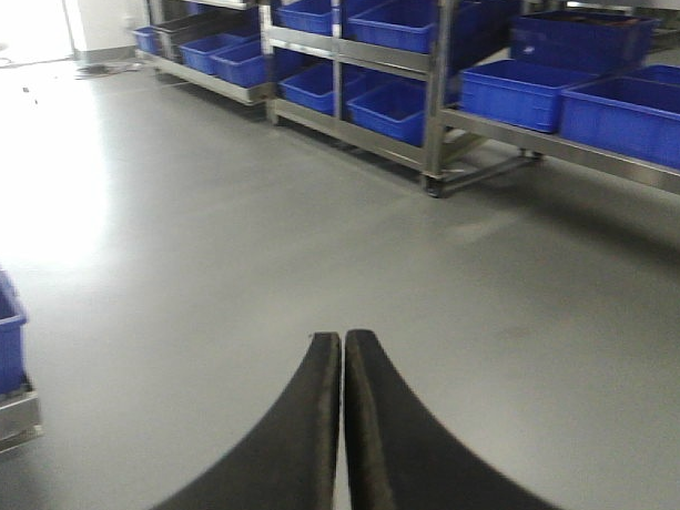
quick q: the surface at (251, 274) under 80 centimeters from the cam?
no
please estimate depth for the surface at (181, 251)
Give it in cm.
209.5 centimeters
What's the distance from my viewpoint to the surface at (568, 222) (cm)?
224.2 centimeters
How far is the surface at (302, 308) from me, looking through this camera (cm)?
174.9 centimeters
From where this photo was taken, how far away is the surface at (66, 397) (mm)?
1424 millimeters
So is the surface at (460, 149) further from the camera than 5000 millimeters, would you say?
no
